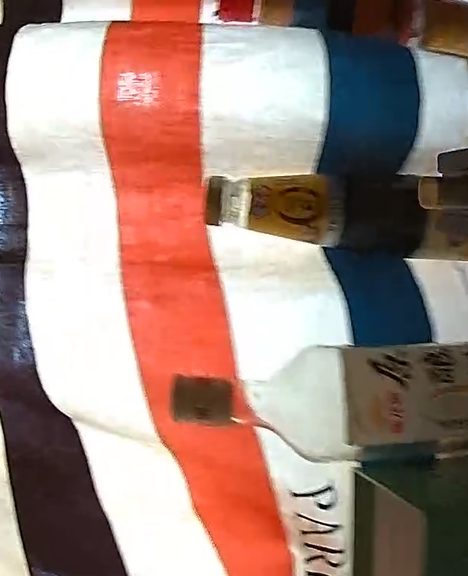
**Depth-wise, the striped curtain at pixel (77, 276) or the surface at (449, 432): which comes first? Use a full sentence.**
Looking at the striped curtain at pixel (77, 276) and the surface at (449, 432), what sits nearer the lens is the surface at (449, 432).

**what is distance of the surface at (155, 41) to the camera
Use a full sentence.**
Looking through the camera, the surface at (155, 41) is about 268 millimeters away.

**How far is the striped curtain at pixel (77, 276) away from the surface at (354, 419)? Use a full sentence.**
Measured in 3D, the distance from the striped curtain at pixel (77, 276) to the surface at (354, 419) is 189 millimeters.

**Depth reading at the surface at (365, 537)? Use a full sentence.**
The picture puts the surface at (365, 537) at a depth of 313 millimeters.

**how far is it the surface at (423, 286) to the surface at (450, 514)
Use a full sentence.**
distance from the surface at (423, 286) to the surface at (450, 514) is roughly 171 millimeters

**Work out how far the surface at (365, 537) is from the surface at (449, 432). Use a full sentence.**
Taking depth into account, the surface at (365, 537) and the surface at (449, 432) are 124 millimeters apart.

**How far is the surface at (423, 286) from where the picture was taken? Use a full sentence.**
In camera coordinates, the surface at (423, 286) has a depth of 327 millimeters.

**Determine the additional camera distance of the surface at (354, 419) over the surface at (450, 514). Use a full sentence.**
The difference in camera distance, the surface at (354, 419) minus the surface at (450, 514), is 43 millimeters.

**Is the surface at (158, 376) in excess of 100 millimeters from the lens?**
Yes.

